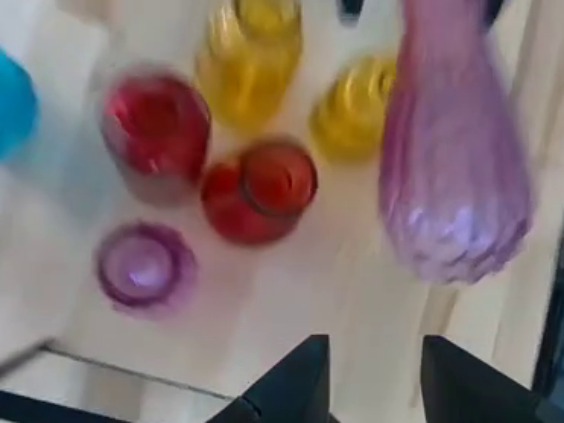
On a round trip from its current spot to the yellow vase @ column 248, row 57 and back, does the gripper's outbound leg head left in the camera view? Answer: yes
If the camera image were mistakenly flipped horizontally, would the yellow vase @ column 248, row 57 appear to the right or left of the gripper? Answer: right
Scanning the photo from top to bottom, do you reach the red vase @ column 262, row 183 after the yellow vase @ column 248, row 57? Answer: yes
